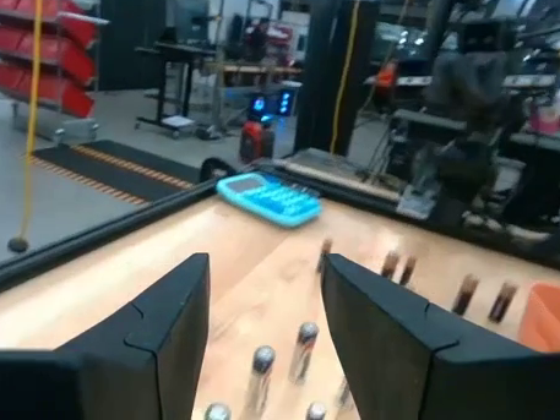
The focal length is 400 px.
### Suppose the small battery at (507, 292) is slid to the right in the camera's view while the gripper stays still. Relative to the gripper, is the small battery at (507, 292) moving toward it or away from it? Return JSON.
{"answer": "away from it"}

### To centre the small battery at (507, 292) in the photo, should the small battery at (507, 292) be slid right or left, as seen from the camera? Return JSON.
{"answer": "left"}

